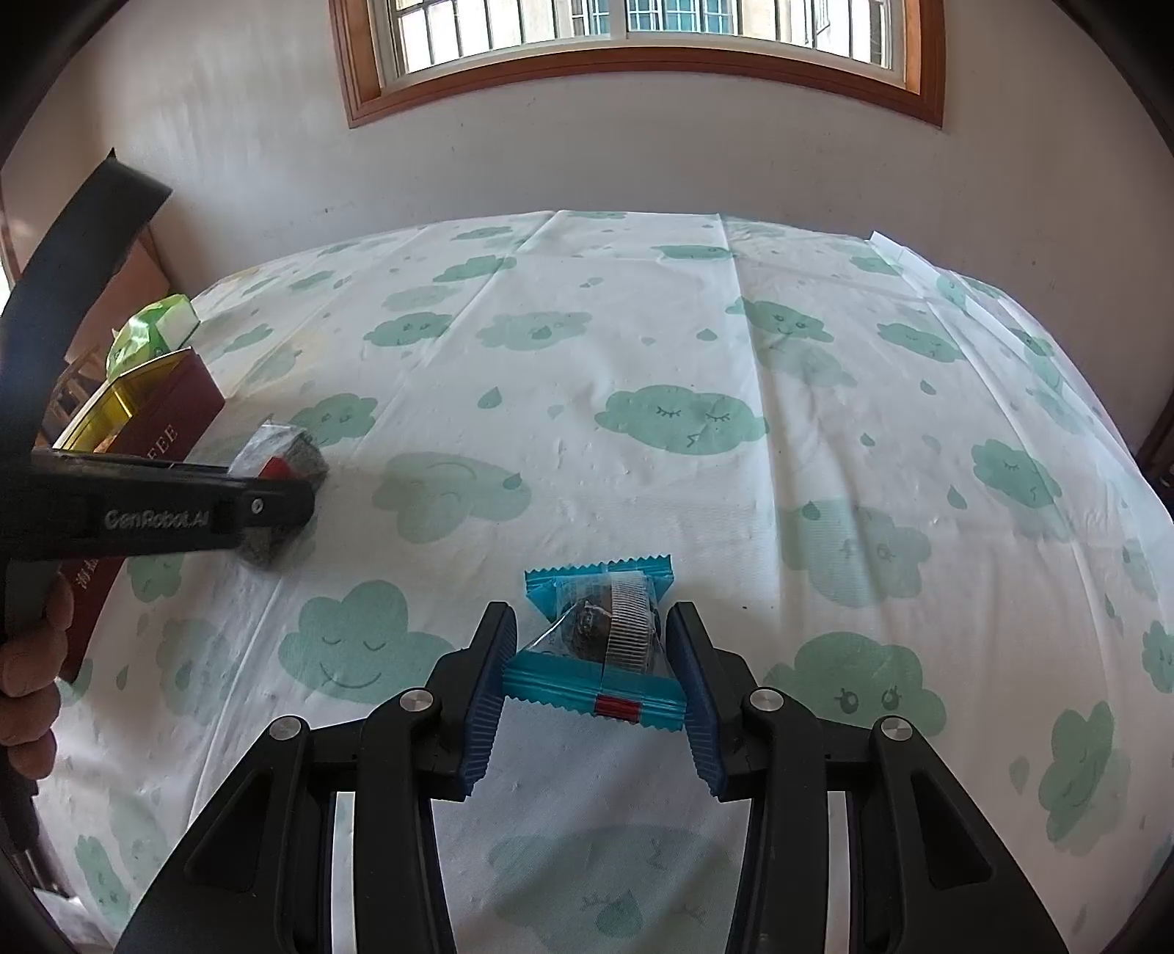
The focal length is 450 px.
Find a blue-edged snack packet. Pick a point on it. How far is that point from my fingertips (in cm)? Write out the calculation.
Where the fingertips would meet: at (593, 622), depth: about 12.9 cm
Blue-edged snack packet: at (601, 660), depth: about 10.0 cm
Ahead = object depth - fingertip depth = 10.0 - 12.9 = -2.9 cm
Right of the fingertips: about 0.2 cm
Down from the fingertips: about 0.1 cm
Total distance = sqrt(ahead^2 + right^2 + down^2) = sqrt((-2.9)^2 + 0.2^2 + 0.1^2) = 2.9 cm
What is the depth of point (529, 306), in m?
0.268
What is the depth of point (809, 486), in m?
0.159
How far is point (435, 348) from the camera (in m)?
0.244
